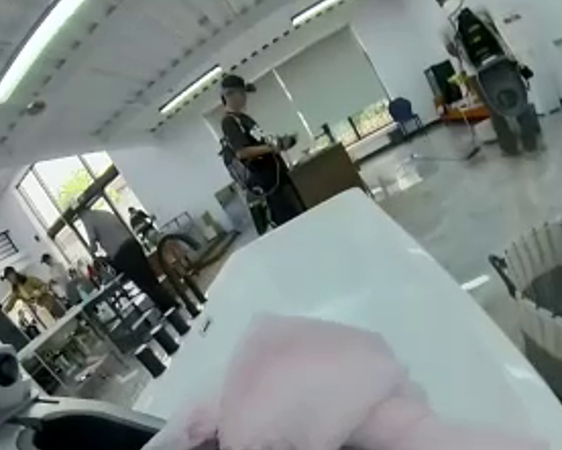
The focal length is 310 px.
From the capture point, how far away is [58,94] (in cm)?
269.2

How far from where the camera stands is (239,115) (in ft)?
7.967

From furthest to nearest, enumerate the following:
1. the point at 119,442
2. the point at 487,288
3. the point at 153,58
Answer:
1. the point at 153,58
2. the point at 487,288
3. the point at 119,442

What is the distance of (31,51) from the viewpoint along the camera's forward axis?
68.90 inches

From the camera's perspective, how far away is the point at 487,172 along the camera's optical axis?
2339 millimetres

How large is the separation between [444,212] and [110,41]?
10.510ft

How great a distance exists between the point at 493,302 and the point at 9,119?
13.997 ft

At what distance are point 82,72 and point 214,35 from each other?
6.418ft

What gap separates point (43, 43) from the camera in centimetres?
177.8

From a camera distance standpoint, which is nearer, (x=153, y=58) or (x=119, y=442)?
(x=119, y=442)

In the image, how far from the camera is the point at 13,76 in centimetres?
179.9

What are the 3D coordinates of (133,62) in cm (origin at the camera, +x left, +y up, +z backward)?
(174.7, 205.7, -346.1)

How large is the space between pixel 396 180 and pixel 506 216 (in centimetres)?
205.4

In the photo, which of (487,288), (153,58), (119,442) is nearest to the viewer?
(119,442)

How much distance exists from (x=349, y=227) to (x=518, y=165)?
2.040 metres

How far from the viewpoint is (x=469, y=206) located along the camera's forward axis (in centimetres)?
197.3

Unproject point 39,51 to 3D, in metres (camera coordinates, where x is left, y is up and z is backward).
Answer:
(1.704, 1.356, -1.818)

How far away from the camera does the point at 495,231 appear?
153.3cm

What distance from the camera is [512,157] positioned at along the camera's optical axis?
2.353 m

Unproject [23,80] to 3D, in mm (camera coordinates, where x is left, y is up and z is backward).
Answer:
(2358, 1488, -2332)

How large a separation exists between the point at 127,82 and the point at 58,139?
120.4cm

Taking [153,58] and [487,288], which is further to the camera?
[153,58]
